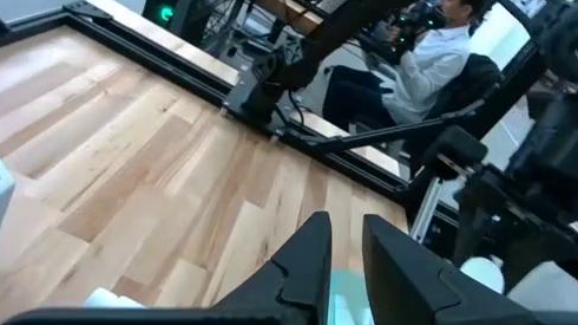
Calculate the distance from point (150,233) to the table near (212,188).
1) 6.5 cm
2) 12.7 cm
2)
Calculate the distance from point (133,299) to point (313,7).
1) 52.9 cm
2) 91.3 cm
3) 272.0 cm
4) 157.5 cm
4)
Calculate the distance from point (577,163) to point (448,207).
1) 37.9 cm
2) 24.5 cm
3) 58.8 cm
3)
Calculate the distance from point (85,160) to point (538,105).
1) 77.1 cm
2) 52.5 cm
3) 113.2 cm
2)
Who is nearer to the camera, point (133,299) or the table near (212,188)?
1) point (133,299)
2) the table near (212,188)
1)
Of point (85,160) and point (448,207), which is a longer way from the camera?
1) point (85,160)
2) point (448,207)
2)
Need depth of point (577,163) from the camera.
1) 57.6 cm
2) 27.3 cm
2)
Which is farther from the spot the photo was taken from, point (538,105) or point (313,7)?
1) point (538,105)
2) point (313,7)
2)
